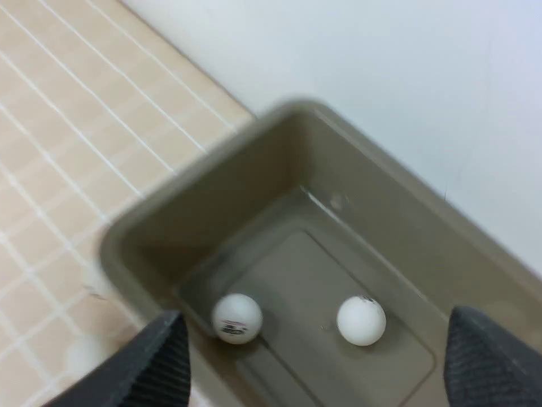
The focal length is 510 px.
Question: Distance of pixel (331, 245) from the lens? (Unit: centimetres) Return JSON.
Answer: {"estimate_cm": 48}

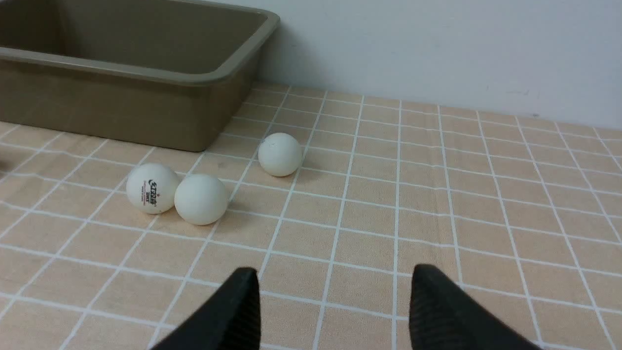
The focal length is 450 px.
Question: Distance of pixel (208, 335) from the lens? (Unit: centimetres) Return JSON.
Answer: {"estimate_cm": 8}

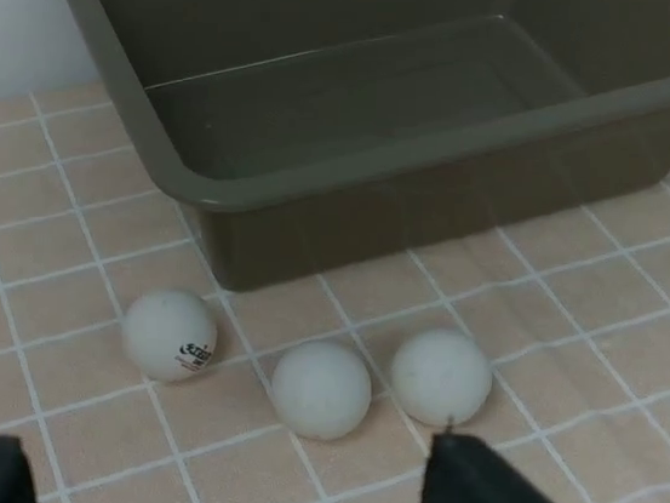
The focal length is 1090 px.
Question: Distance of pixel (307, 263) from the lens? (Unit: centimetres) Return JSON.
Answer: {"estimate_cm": 51}

